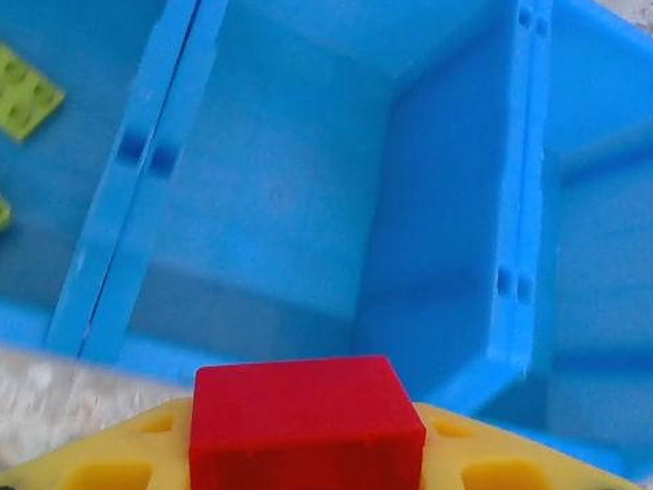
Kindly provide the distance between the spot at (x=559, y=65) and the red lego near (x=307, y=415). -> I'd say 0.324 m.
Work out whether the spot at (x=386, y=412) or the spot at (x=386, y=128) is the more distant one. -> The spot at (x=386, y=128) is further away.
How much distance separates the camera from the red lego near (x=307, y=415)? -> 0.065 m from the camera.
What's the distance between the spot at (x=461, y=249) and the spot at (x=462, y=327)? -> About 0.037 m.
